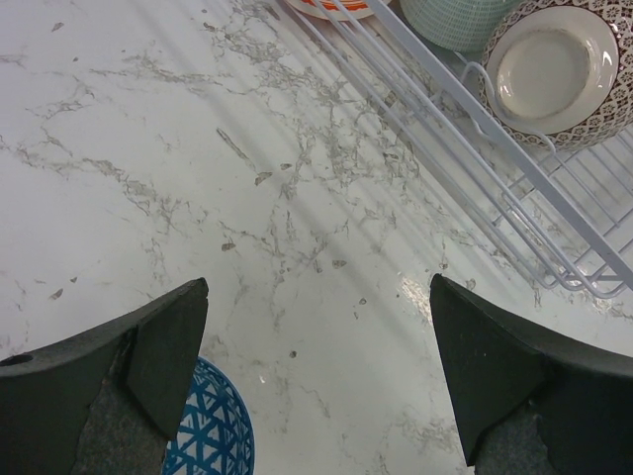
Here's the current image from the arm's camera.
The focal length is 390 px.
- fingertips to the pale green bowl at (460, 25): 27.8 cm.
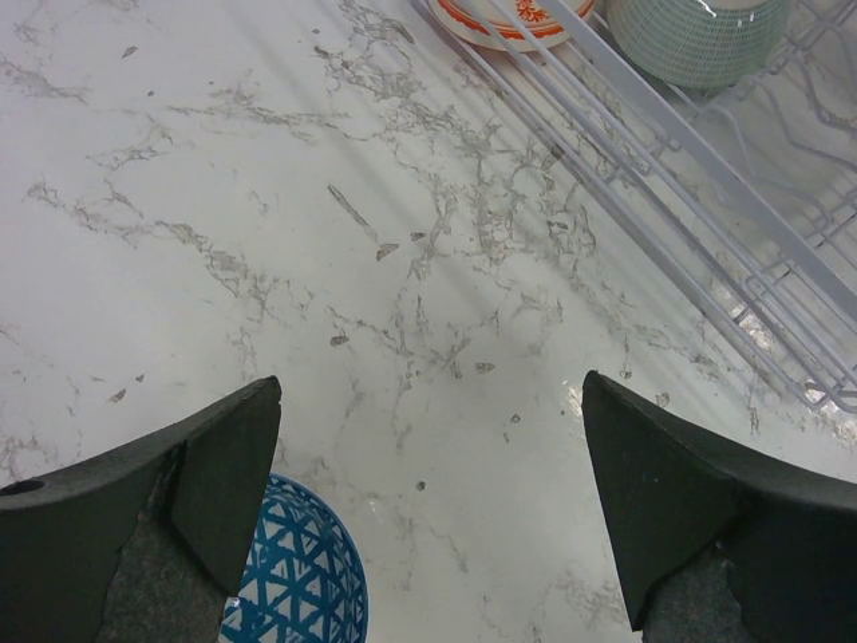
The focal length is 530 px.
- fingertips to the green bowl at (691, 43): 28.4 cm.
